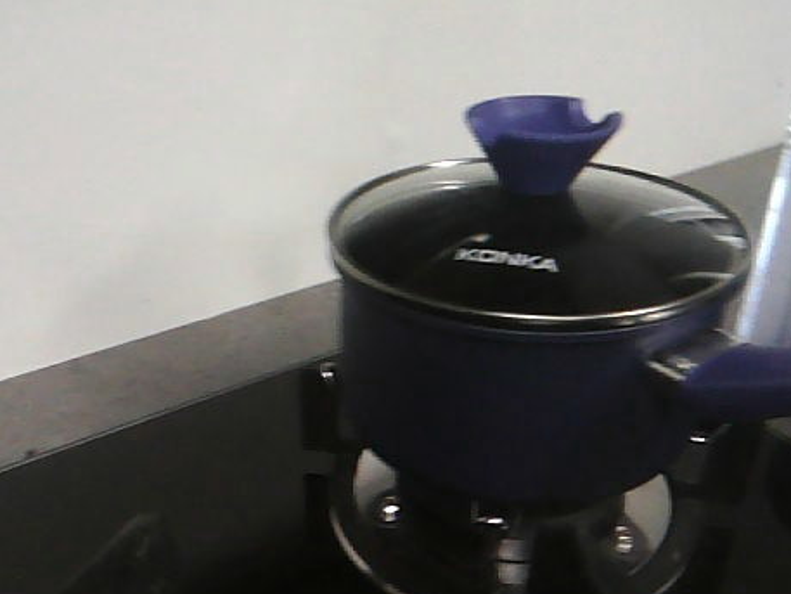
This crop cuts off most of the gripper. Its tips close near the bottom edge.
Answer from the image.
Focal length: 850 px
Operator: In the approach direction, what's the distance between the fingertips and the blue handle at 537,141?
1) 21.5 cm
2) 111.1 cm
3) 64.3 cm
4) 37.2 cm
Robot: 1) 21.5 cm
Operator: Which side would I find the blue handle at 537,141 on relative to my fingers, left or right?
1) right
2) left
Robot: 1) right
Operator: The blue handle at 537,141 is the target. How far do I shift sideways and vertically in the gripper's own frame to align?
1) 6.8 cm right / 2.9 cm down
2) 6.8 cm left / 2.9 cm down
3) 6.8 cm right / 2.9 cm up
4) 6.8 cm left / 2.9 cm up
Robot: 3) 6.8 cm right / 2.9 cm up
